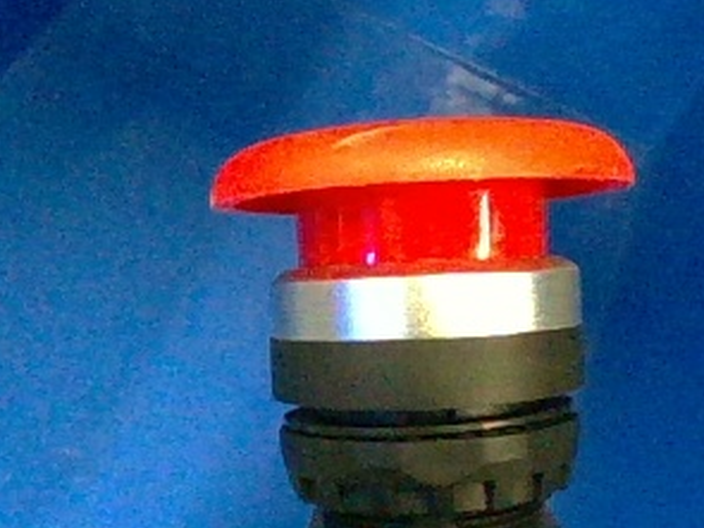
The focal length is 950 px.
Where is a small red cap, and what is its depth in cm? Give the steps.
Position in the image: (411, 197)
Opposite edges: (420, 121), (427, 269)
Apparent size = sqrt((427 - 420)**2 + (269 - 121)**2) = 148 px
Physical size ~ 1.3 cm
Distance = focal length * physical size / apparent size = 950 * 1.3 / 148 = 8.3 cm
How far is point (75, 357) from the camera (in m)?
0.37
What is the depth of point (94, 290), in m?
0.39
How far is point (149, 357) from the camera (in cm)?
38.2
